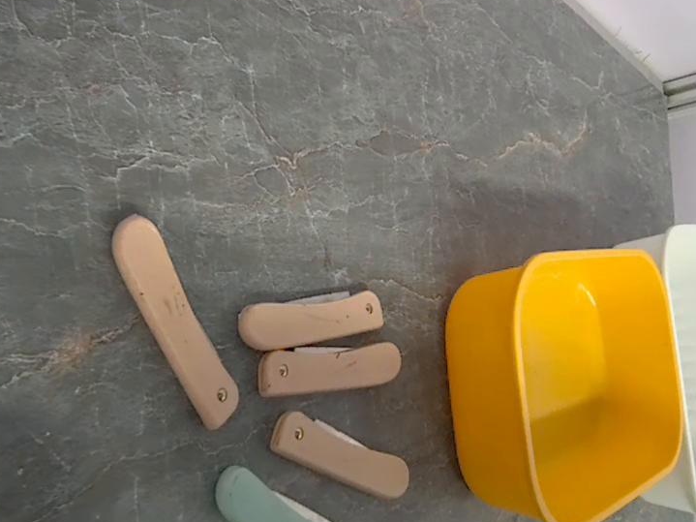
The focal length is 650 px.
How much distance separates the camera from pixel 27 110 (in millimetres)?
268

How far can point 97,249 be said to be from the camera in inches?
11.20

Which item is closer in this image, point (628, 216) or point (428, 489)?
point (428, 489)

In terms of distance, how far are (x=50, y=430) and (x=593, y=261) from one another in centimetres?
40.7

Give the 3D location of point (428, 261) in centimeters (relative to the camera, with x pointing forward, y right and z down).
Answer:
(44.6, 5.5, -0.2)

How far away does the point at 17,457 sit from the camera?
256 mm

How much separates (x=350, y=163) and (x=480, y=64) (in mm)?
182

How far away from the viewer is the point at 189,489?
30.6 cm

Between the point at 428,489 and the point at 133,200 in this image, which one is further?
the point at 428,489

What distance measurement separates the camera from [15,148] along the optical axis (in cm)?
26.3

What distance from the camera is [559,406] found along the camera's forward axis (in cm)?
53.7

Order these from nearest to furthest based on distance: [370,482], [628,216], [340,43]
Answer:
[370,482], [340,43], [628,216]

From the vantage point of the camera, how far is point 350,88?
16.03 inches

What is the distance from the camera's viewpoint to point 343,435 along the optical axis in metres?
0.368

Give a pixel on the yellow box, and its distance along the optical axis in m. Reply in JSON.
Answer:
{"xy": [566, 387], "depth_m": 0.549}

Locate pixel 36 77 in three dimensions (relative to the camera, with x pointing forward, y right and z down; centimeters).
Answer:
(27.1, -13.3, -7.4)

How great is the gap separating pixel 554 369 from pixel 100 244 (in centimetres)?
38.4
